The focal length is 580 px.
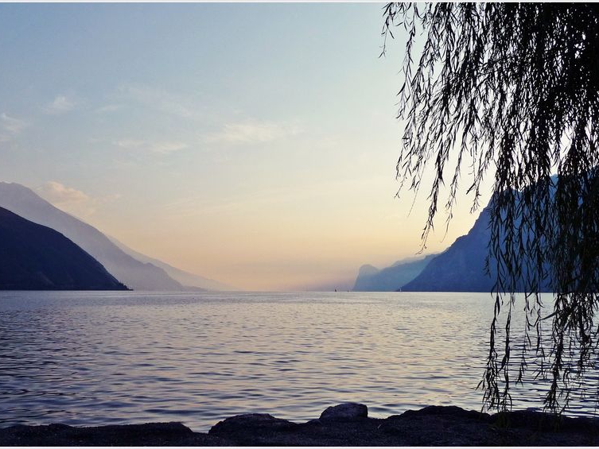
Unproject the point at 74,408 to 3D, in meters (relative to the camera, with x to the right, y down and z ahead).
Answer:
(-5.37, 4.38, 13.53)

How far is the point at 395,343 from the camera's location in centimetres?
3035

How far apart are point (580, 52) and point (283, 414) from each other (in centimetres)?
1008

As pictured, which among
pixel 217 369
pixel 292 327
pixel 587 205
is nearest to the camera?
pixel 587 205

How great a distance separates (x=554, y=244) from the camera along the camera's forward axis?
214 inches

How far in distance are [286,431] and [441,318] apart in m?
54.0

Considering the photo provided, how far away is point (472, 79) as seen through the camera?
5359 mm

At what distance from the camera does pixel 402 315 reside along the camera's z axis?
6735 centimetres

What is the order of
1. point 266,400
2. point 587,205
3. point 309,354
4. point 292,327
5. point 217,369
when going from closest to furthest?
point 587,205, point 266,400, point 217,369, point 309,354, point 292,327

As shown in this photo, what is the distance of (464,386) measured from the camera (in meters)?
16.8

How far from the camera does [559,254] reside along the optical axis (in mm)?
4943

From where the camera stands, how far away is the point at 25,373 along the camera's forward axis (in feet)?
63.3

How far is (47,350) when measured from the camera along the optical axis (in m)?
26.9

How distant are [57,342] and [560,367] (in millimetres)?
30476

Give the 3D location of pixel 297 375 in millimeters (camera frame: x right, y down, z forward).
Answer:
(-87, 4895, 18702)

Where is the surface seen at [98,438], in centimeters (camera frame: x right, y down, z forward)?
(-280, 297, 790)

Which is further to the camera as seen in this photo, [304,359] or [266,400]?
[304,359]

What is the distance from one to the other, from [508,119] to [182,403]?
1130cm

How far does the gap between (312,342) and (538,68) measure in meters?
26.8

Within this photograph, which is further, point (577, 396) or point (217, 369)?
point (217, 369)

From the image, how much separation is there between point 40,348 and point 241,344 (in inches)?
387

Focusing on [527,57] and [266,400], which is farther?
[266,400]

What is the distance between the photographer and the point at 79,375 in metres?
18.7
